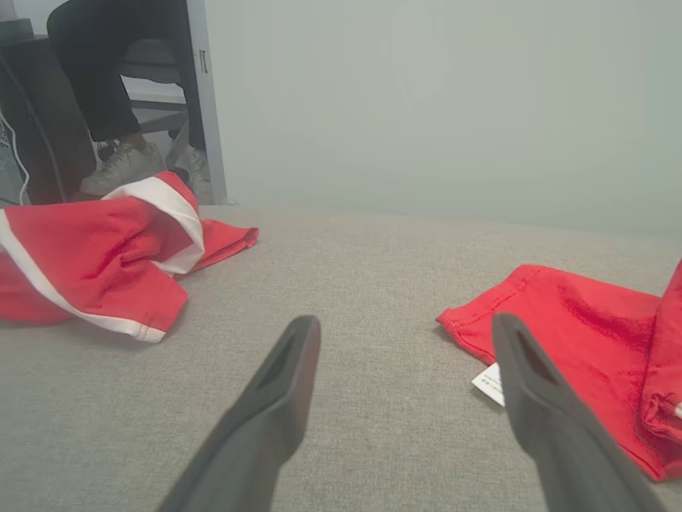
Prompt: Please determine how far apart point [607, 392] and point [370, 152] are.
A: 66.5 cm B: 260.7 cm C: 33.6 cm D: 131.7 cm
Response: A

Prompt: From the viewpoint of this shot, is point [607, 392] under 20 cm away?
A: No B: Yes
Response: A

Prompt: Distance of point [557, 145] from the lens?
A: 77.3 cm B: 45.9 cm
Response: A

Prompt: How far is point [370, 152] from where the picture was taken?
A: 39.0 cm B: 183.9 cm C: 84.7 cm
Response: C

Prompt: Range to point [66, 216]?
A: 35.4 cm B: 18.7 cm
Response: A

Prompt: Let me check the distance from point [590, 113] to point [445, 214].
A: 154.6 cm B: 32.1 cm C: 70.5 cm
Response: B

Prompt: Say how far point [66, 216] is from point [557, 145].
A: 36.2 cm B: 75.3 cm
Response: B

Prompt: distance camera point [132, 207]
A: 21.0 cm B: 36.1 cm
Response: B

